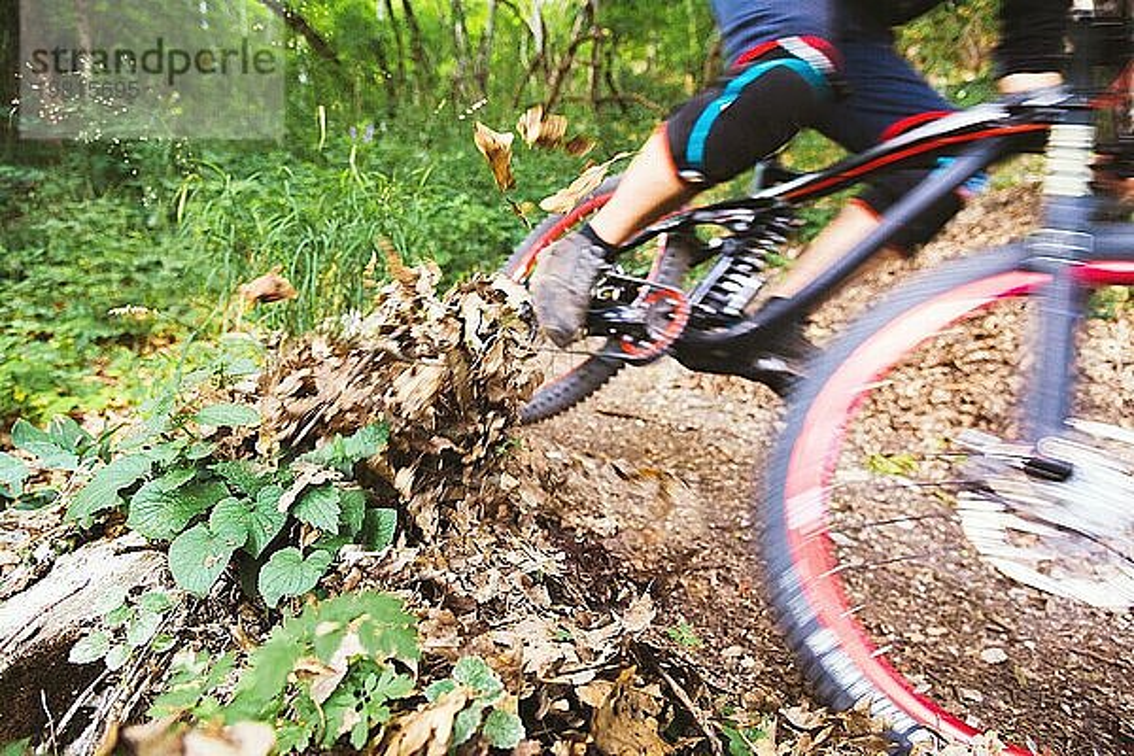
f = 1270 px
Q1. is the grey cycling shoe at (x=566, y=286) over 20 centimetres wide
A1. No.

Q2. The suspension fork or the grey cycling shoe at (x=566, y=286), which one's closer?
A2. The suspension fork.

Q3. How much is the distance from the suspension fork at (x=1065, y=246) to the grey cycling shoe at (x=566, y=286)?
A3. 80 centimetres.

